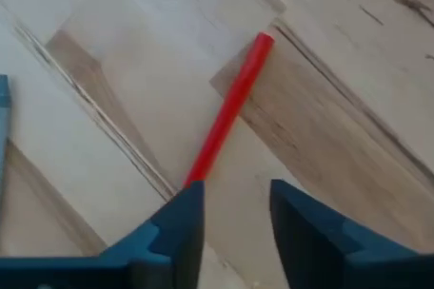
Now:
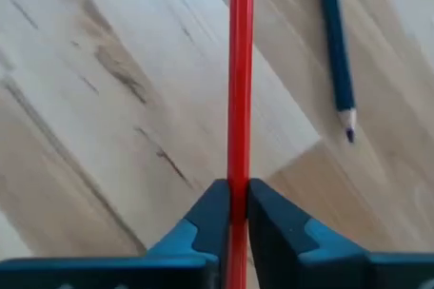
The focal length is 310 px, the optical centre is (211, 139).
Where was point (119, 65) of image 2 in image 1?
out of view
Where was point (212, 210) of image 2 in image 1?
on the gripper
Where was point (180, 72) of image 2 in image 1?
out of view
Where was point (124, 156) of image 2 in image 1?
[414, 87]
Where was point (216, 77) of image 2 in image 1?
out of view
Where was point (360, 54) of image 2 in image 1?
out of view
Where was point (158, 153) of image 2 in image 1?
out of view
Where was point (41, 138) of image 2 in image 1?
[320, 79]
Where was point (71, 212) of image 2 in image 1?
[358, 152]
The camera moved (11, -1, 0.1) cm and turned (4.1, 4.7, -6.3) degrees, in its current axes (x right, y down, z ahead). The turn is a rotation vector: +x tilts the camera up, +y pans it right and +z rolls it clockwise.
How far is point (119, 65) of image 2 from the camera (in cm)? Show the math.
Same point in image 1: out of view, so can't triangulate
Estimated depth: about 12.9 cm
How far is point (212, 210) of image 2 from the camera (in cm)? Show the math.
Same point in image 1: it moves with the camera, so can't triangulate
Estimated depth: about 7.9 cm
